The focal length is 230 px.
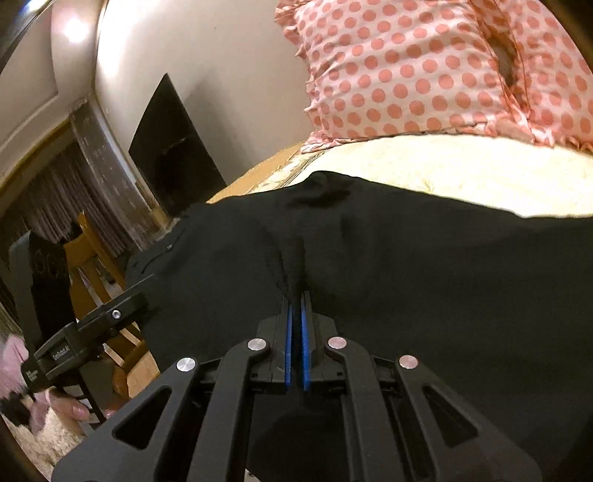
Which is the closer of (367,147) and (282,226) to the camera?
(282,226)

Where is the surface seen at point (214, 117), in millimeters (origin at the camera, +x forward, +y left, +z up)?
(839, 357, 557)

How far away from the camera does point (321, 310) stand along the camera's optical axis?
0.135 m

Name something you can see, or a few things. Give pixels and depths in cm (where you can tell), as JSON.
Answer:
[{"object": "cream blanket", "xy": [445, 171], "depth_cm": 21.2}, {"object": "pants", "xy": [408, 260], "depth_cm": 12.9}, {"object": "wooden chair", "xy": [93, 260]}]

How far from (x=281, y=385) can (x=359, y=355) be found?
28 mm

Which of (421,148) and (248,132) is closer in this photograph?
(421,148)

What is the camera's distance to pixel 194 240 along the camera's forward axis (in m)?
0.286

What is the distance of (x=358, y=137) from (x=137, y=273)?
476 millimetres

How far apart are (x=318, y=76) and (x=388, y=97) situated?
0.179 m

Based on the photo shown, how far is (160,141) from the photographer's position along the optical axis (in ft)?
2.911

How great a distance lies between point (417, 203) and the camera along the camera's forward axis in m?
0.156

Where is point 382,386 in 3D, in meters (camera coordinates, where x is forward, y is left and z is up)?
(0.063, -0.029, -0.047)

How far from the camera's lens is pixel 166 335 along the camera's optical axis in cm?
17.2

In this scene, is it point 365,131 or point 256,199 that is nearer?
point 256,199

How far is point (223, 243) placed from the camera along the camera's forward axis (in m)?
0.245

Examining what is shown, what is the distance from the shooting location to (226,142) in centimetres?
90.8

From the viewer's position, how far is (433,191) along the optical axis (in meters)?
0.193

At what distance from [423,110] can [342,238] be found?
31.6cm
